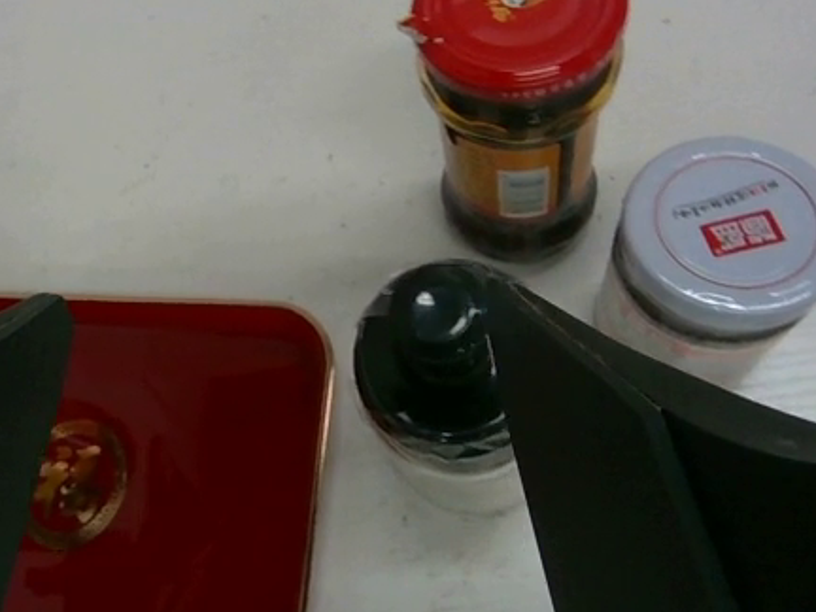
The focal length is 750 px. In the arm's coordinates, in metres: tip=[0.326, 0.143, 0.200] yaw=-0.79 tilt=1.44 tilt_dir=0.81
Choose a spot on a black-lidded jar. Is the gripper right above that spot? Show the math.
Black-lidded jar: at (425, 374)
Spot straight below the gripper: (362, 421)
Gap right in the image ~ 0.022 m
Gap up in the image ~ 0.004 m
Image right, in the arm's axes = (cos(yaw), sin(yaw)) = (cos(-0.79), sin(-0.79)) = (0.704, -0.710)
Image up, in the arm's axes = (-sin(yaw), cos(yaw)) = (0.710, 0.704)
Move = gap right * image right + gap up * image up = 0.022 * (0.704, -0.710) + 0.004 * (0.710, 0.704) = (0.018, -0.013) m
Goal = tip + move = (0.326, 0.143) + (0.018, -0.013) = (0.344, 0.130) m
Length of the move = sqrt(0.018**2 + (-0.013)**2) = 0.022 m
Lined up (within 0.02 m)? 0.022 >= 0.02, so no
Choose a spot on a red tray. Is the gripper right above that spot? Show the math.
Red tray: at (167, 544)
Spot straight below the gripper: (362, 421)
Gap right in the image ~ -0.102 m
Gap up in the image ~ -0.017 m
Image right, in the arm's axes = (cos(yaw), sin(yaw)) = (cos(-0.79), sin(-0.79)) = (0.704, -0.710)
Image up, in the arm's axes = (-sin(yaw), cos(yaw)) = (0.710, 0.704)
Move = gap right * image right + gap up * image up = -0.102 * (0.704, -0.710) + (-0.017) * (0.710, 0.704) = (-0.084, 0.060) m
Goal = tip + move = (0.326, 0.143) + (-0.084, 0.060) = (0.242, 0.203) m
Length of the move = sqrt((-0.084)**2 + 0.060**2) = 0.103 m
Lined up (within 0.02 m)? 0.103 >= 0.02, so no
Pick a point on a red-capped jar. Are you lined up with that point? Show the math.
Red-capped jar: at (514, 23)
Spot straight below the gripper: (362, 421)
Gap right in the image ~ 0.061 m
Gap up in the image ~ 0.103 m
Image right, in the arm's axes = (cos(yaw), sin(yaw)) = (cos(-0.79), sin(-0.79)) = (0.704, -0.710)
Image up, in the arm's axes = (-sin(yaw), cos(yaw)) = (0.710, 0.704)
Move = gap right * image right + gap up * image up = 0.061 * (0.704, -0.710) + 0.103 * (0.710, 0.704) = (0.116, 0.029) m
Goal = tip + move = (0.326, 0.143) + (0.116, 0.029) = (0.442, 0.172) m
Length of the move = sqrt(0.116**2 + 0.029**2) = 0.120 m
Lined up (within 0.02 m)? 0.120 >= 0.02, so no
